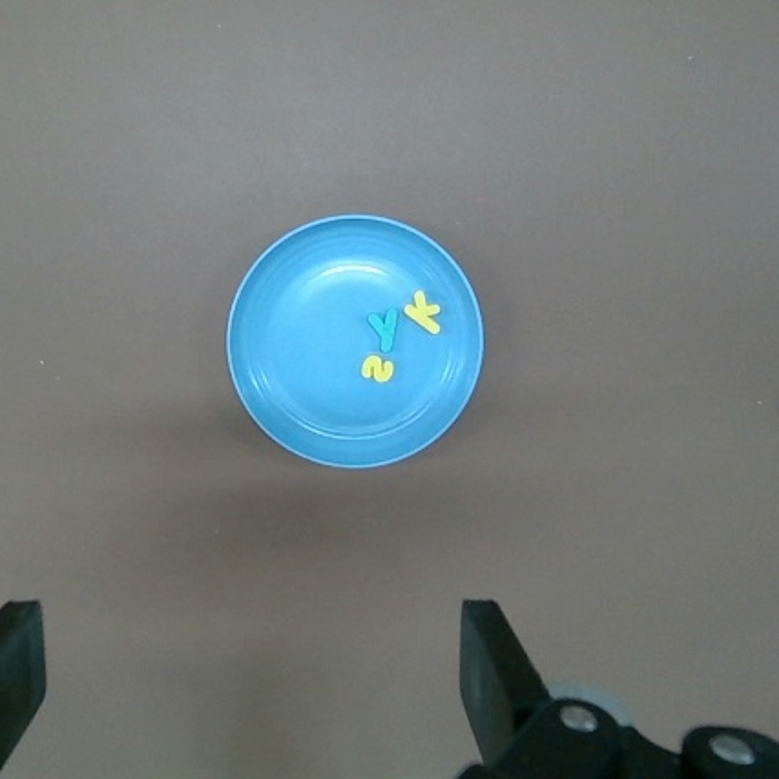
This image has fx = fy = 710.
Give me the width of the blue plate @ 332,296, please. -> 19.7 cm
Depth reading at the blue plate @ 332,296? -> 55.9 cm
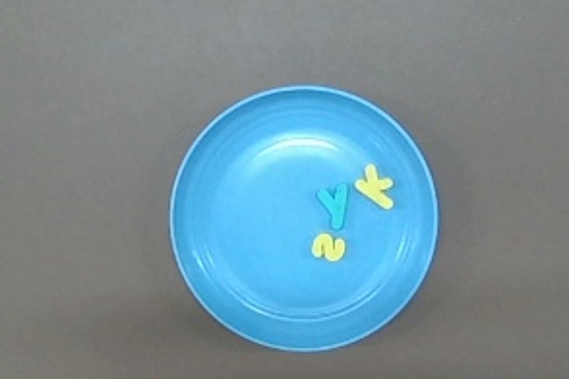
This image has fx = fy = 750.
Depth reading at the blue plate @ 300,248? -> 57.4 cm
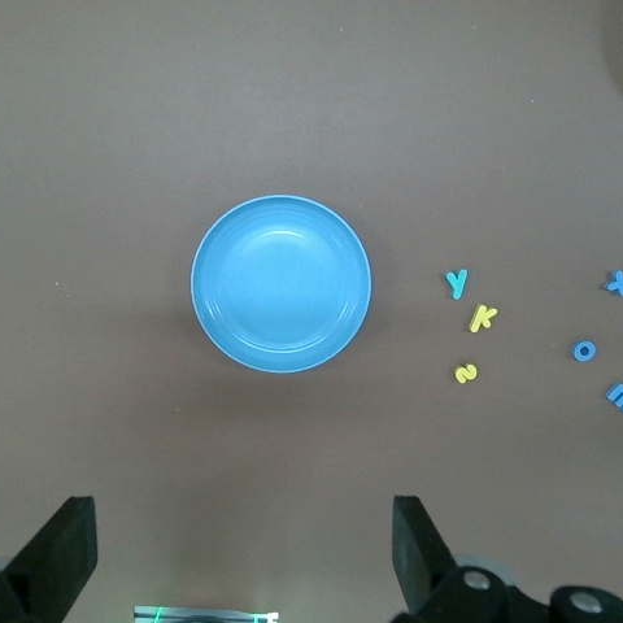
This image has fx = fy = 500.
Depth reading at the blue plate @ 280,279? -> 56.8 cm
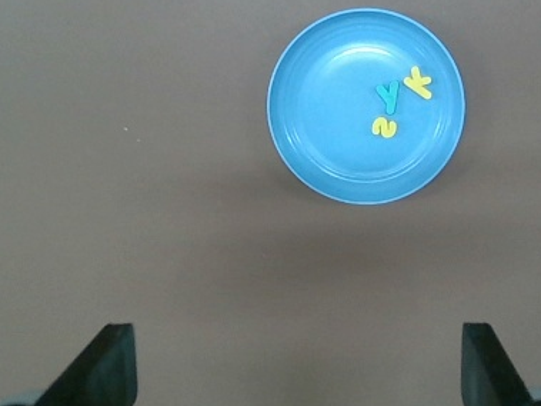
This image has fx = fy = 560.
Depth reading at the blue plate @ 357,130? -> 57.4 cm
